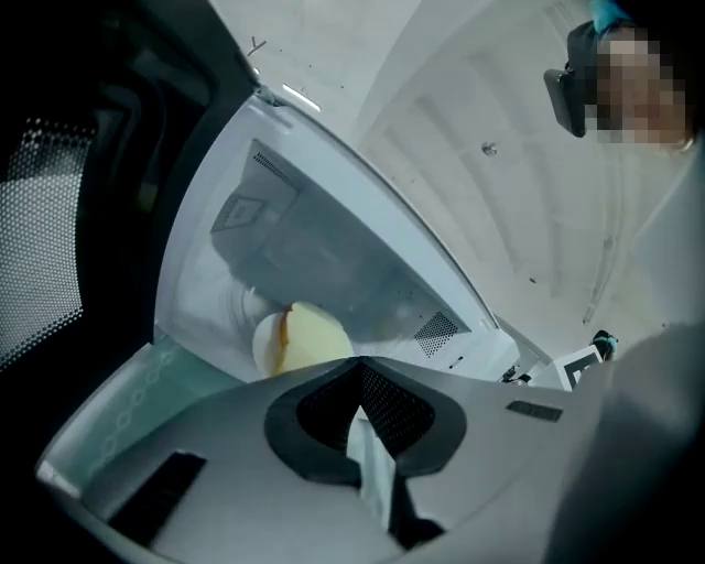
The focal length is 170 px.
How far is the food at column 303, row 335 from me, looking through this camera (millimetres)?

approx. 187 mm

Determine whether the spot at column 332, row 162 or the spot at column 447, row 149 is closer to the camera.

the spot at column 332, row 162

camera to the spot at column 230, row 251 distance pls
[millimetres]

approx. 216 mm

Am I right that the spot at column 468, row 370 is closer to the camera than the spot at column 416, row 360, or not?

yes

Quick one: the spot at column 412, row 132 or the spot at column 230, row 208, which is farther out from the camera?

the spot at column 412, row 132

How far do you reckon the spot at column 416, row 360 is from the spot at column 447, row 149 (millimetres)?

approx. 3765 mm

